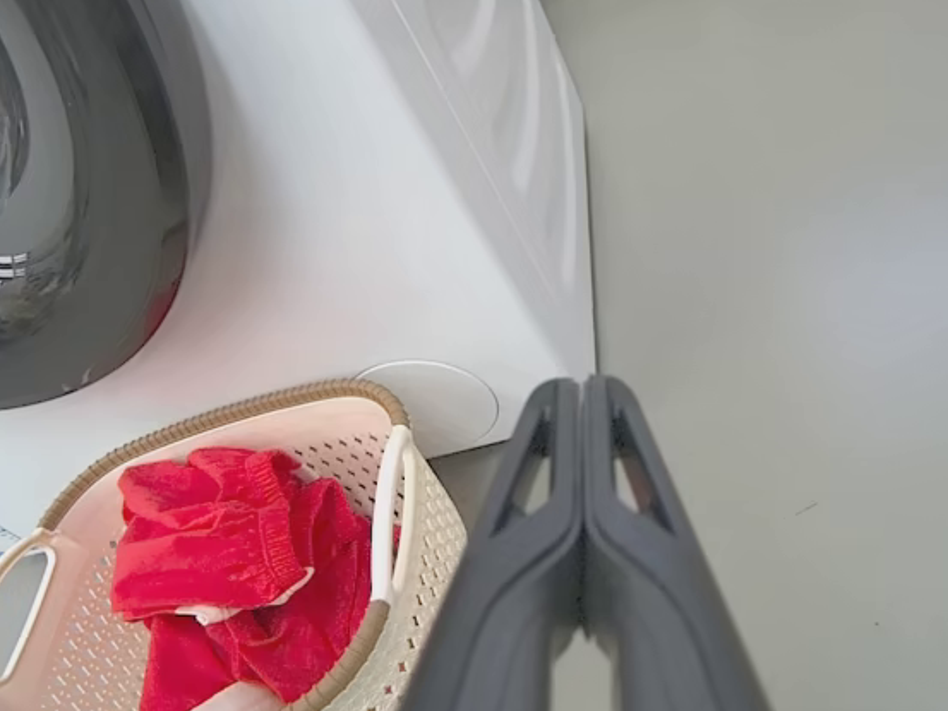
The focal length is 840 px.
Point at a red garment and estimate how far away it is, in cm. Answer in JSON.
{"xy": [201, 561], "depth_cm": 46.6}
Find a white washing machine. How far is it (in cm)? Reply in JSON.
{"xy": [26, 132], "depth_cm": 40.4}
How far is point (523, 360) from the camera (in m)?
0.551
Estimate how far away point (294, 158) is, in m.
0.442
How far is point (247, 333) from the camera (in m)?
0.534
